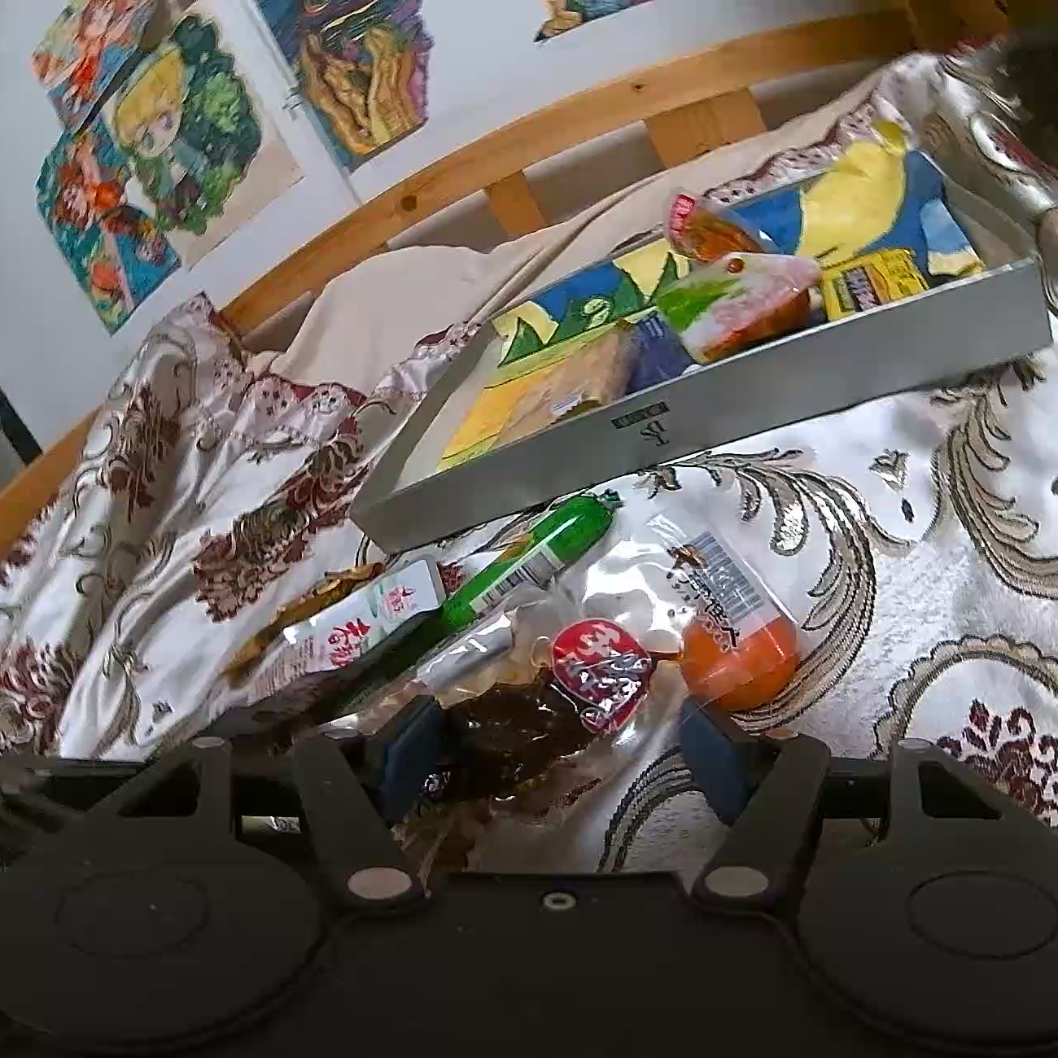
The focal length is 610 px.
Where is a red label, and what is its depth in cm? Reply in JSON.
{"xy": [600, 662], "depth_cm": 15.1}
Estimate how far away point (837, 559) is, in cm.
17.2
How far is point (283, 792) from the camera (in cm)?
7.8
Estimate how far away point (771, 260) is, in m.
0.237
